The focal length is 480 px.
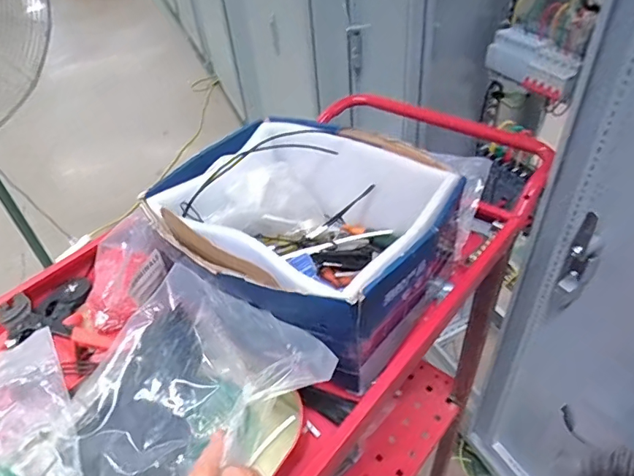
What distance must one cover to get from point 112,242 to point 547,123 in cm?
84.3

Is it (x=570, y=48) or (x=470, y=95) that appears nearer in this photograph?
(x=570, y=48)

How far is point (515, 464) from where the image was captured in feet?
3.377

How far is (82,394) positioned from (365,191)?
35.4 centimetres

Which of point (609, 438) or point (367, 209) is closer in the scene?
point (367, 209)

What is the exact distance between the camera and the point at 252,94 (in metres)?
2.242

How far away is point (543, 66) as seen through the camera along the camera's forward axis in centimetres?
85.3

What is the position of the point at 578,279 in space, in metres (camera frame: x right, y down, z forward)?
(0.381, 0.060, 0.705)

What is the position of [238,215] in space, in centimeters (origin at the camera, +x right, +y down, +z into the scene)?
(-8.3, -2.4, 51.4)

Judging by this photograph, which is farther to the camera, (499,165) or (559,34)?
(499,165)

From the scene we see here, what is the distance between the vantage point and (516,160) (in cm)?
106.7

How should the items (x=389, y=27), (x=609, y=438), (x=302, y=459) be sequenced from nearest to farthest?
1. (x=302, y=459)
2. (x=609, y=438)
3. (x=389, y=27)

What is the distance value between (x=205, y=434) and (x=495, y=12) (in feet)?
3.029

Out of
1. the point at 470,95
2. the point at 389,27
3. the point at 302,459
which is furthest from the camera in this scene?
the point at 389,27

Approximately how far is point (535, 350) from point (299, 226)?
51.0 centimetres

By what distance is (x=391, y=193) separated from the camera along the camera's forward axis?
1.766ft

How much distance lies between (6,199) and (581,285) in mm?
1577

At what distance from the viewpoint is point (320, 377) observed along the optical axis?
0.383m

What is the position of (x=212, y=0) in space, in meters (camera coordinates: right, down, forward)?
(-0.475, -1.078, 2.195)

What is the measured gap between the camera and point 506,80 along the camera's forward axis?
0.961 m

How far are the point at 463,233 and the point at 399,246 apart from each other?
0.678ft

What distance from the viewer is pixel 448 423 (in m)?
0.807

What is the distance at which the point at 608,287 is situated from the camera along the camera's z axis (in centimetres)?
68.0
